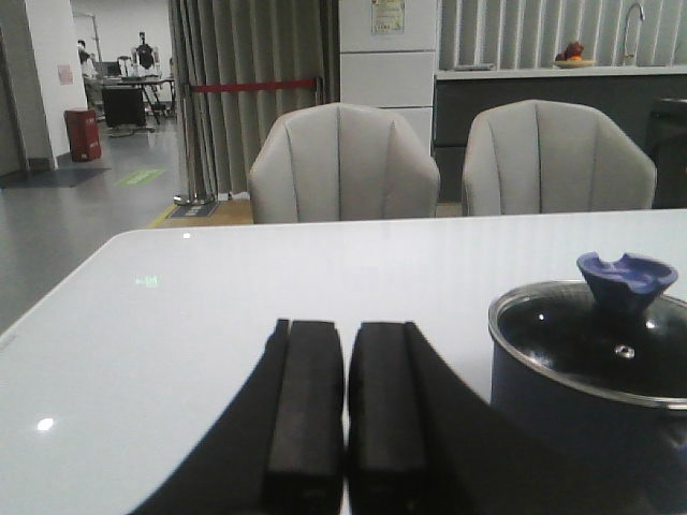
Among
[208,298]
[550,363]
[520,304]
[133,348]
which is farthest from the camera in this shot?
[208,298]

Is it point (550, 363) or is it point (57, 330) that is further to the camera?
point (57, 330)

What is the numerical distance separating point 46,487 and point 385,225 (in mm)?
628

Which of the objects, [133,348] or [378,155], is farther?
[378,155]

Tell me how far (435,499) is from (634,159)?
138.3 centimetres

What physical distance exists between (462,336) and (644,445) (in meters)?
0.248

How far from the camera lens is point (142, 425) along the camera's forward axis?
41.9 centimetres

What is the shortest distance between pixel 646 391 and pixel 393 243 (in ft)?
1.744

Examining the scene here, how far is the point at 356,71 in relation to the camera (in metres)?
2.925

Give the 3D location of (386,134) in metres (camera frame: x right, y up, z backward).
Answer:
(0.108, 0.252, -1.335)

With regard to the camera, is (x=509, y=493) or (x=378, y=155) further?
(x=378, y=155)

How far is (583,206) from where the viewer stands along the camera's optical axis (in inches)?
52.53

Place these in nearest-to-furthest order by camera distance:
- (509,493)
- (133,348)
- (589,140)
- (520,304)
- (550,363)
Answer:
1. (509,493)
2. (550,363)
3. (520,304)
4. (133,348)
5. (589,140)

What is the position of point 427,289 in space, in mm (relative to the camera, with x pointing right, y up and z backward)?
(103, -68, -648)

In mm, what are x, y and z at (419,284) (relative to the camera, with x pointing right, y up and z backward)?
(94, -64, -663)

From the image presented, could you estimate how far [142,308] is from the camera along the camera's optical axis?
0.606 m

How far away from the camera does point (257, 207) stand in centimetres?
125.0

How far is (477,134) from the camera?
4.325ft

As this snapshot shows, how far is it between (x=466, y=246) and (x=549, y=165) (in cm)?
68.4

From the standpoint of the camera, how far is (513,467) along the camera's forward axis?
6.8 centimetres

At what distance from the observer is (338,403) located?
8.7 centimetres

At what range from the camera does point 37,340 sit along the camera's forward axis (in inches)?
20.91

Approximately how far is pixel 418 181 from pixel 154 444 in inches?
38.94
